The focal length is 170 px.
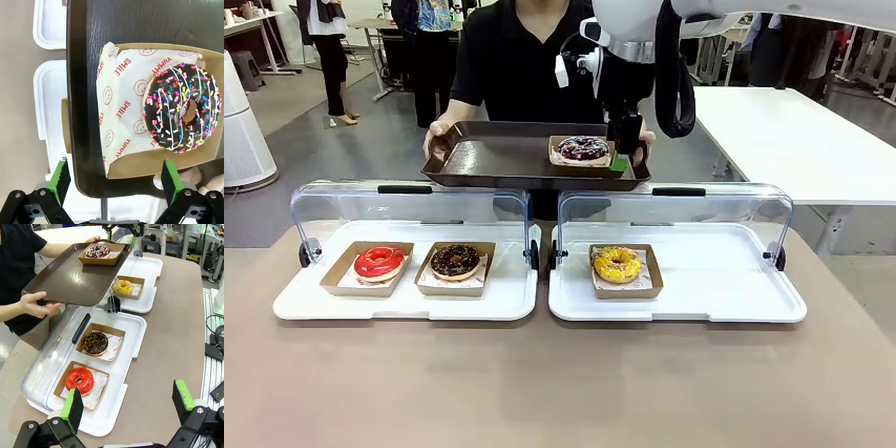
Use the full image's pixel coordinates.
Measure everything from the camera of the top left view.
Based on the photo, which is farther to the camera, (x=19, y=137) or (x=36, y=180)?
(x=36, y=180)

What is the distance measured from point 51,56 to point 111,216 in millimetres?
501

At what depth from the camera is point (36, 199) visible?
3.68 inches

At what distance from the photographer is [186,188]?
10.3 centimetres

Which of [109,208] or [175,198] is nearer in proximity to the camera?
[175,198]

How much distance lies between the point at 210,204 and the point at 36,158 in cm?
42.9

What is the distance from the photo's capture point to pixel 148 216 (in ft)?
1.68

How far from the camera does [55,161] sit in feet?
1.33

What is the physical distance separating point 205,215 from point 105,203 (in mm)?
188

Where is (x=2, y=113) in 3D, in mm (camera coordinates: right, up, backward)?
(-278, -1, -370)

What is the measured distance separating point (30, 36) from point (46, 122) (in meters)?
0.21

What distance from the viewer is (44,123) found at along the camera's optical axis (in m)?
0.37

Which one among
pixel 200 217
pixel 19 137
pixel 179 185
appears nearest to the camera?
pixel 200 217

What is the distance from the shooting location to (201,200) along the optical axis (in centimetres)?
9.0

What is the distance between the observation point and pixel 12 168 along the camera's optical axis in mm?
408

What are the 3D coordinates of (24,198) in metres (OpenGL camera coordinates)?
(-0.057, -0.057, -0.090)

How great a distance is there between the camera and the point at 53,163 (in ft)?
1.33
